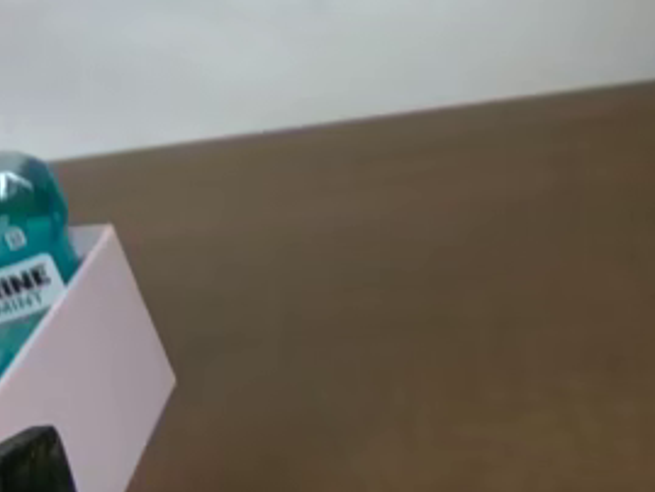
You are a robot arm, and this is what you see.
The estimated depth of the spot at pixel <332, 259> from the camera is 475 mm.
Of the spot at pixel <327, 40> and the spot at pixel <298, 449>, the more distant from the viewpoint is the spot at pixel <327, 40>.
Between the spot at pixel <76, 395> and the spot at pixel <71, 181>, the nearer to the camera turns out to be the spot at pixel <76, 395>.
In the real scene, the spot at pixel <76, 395> and the spot at pixel <298, 449> are separated by 93 mm, point to point.
The z-distance from the camera to the spot at pixel <295, 88> is 632 mm.
Looking through the camera, the spot at pixel <125, 213> is about 580 mm away.
